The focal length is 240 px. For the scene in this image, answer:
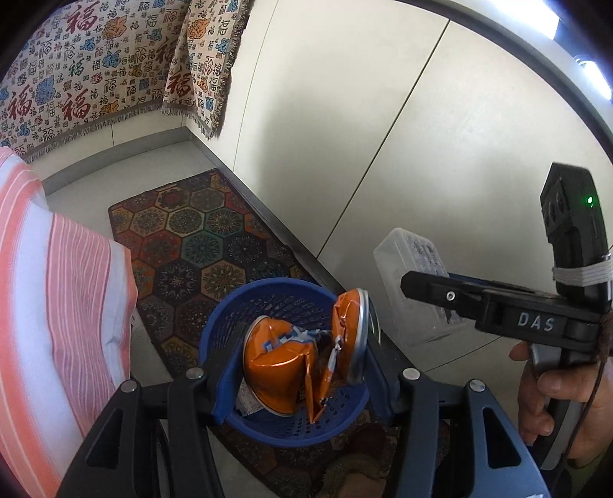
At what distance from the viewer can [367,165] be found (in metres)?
0.39

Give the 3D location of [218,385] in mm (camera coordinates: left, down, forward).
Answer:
(28, 42, 69)

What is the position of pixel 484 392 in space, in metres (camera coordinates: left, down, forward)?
(-0.064, 0.045, 0.054)

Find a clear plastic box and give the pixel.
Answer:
[406, 268]

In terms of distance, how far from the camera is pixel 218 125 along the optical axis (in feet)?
2.16

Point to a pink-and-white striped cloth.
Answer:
(58, 287)

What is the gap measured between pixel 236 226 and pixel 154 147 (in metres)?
0.60

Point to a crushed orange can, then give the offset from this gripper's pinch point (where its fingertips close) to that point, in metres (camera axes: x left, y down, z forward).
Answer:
(284, 364), offset (0.007, 0.006, -0.043)

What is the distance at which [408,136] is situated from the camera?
30.8 cm

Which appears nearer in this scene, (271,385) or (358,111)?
(271,385)

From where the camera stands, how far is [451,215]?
318 mm

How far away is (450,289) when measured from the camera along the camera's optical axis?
109 mm

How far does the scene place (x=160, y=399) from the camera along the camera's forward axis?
0.200ft

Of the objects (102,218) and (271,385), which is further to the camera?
(102,218)

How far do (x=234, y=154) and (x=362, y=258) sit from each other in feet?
1.69

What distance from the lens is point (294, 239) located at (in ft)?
2.26

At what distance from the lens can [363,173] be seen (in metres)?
0.40

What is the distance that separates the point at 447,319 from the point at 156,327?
0.57m

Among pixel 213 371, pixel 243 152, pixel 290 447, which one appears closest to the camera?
pixel 213 371

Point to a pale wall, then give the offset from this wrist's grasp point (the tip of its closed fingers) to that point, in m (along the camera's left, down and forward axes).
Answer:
[383, 115], offset (-0.137, -0.282, 0.188)

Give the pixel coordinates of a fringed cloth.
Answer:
(77, 77)

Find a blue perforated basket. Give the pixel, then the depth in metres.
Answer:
[238, 307], 0.340 metres

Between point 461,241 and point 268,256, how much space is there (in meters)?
0.52
